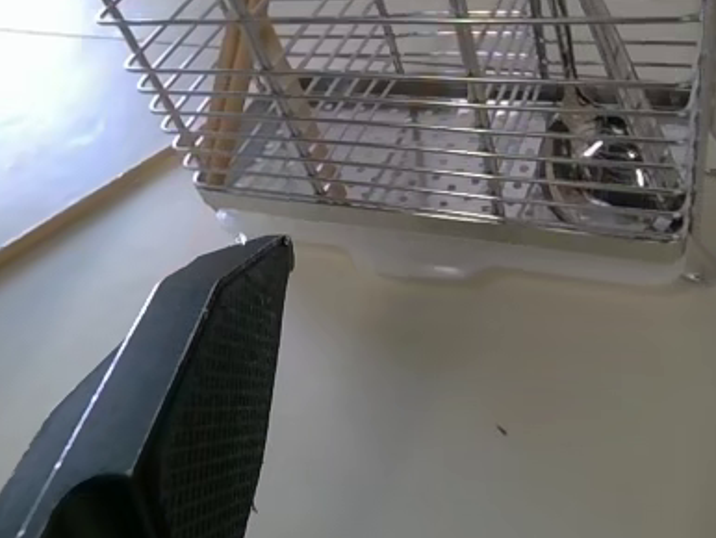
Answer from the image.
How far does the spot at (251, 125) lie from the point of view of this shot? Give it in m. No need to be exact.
Roughly 0.31 m.
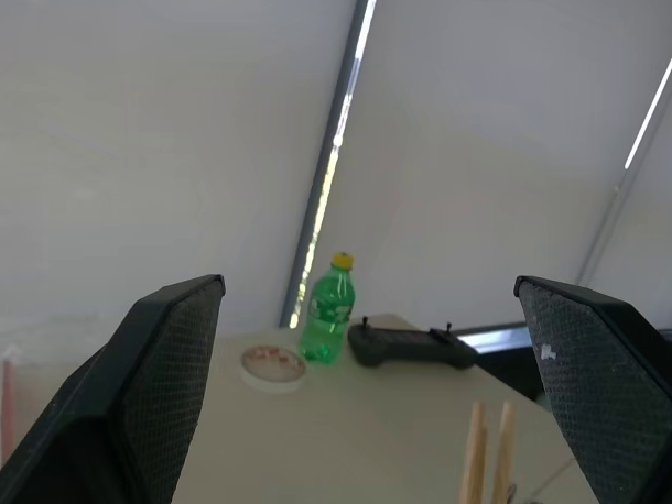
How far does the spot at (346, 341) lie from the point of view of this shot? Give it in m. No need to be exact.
Roughly 0.72 m.
